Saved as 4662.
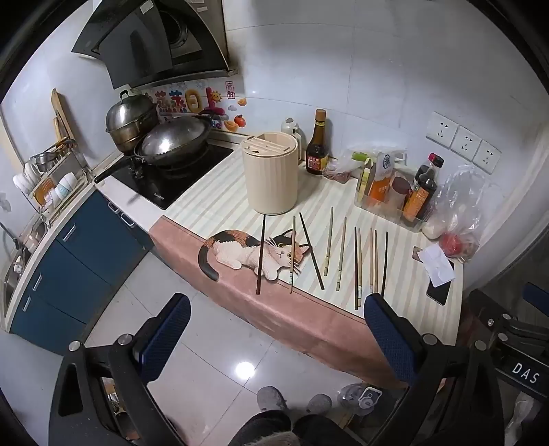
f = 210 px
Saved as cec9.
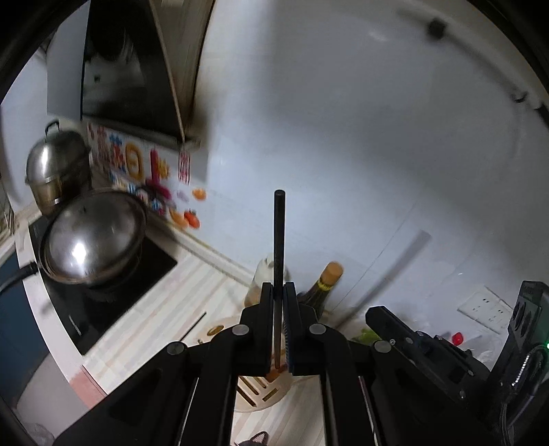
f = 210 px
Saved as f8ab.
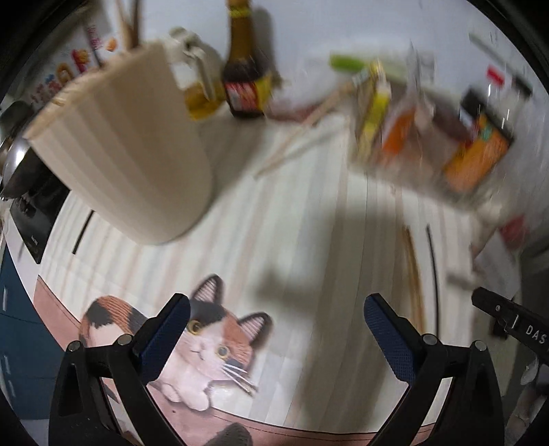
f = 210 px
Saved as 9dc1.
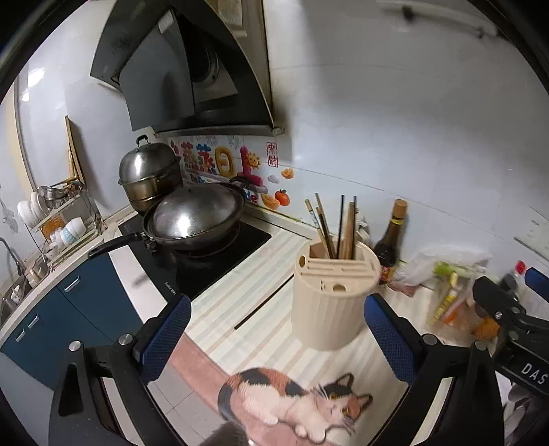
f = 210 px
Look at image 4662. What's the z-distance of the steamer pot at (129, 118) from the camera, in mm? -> Roughly 713mm from the viewpoint.
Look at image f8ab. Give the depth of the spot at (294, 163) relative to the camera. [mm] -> I'd say 293mm.
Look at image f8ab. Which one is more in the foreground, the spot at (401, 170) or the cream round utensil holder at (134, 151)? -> Pretty sure it's the cream round utensil holder at (134, 151).
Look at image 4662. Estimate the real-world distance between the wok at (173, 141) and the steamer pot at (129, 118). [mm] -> approx 376mm
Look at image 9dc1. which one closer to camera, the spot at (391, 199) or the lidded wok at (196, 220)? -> Pretty sure it's the spot at (391, 199).
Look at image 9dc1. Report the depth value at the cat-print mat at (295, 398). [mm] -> Around 320mm.
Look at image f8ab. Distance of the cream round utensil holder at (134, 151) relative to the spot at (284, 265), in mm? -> ~191mm
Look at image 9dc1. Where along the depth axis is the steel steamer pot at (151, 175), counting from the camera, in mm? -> Estimated at 710mm.
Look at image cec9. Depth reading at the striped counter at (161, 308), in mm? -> It's roughly 453mm from the lens.
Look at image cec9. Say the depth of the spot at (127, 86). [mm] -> Around 279mm.
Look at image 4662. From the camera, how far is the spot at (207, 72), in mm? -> I'd say 580mm.
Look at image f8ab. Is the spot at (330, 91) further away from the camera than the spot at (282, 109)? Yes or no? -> no
